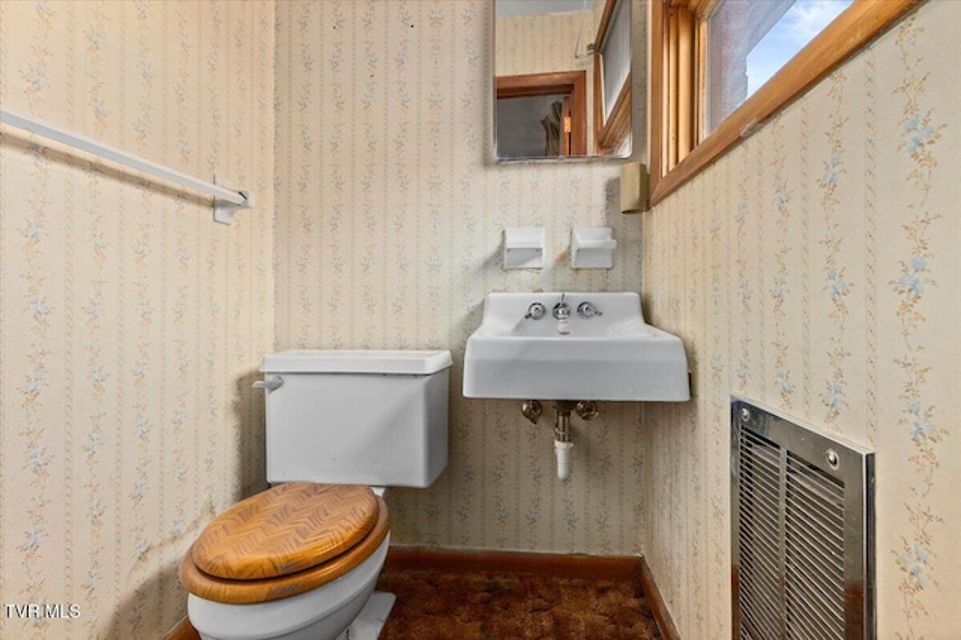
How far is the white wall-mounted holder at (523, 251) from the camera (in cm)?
124.0
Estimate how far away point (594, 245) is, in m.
1.240
